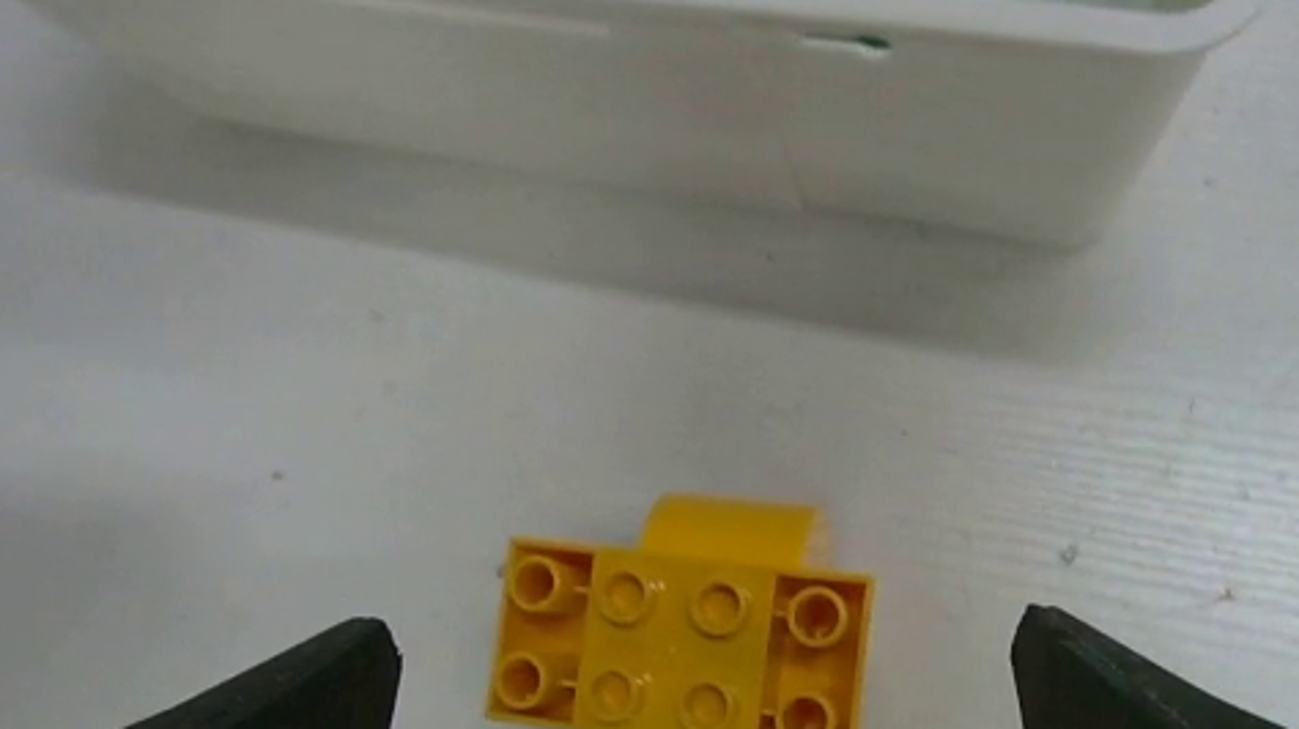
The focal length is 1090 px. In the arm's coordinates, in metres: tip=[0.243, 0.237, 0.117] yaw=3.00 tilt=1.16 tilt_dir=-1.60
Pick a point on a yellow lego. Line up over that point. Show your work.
Yellow lego: at (700, 648)
Where the gripper would land: (746, 660)
Gap right in the image: about -0.008 m
Gap up in the image: about 0.002 m
Image right, in the arm's axes = (cos(yaw), sin(yaw)) = (cos(3.00), sin(3.00)) = (-0.990, 0.141)
Image up, in the arm's axes = (-sin(yaw), cos(yaw)) = (-0.141, -0.990)
Move = gap right * image right + gap up * image up = -0.008 * (-0.990, 0.141) + 0.002 * (-0.141, -0.990) = (0.008, -0.003) m
Target = tip + move = (0.243, 0.237) + (0.008, -0.003) = (0.251, 0.234) m
Distance to move = sqrt(0.008^2 + (-0.003)^2) = 0.009 m
Lined up before moving (within 0.02 m)? 0.009 < 0.02, so yes
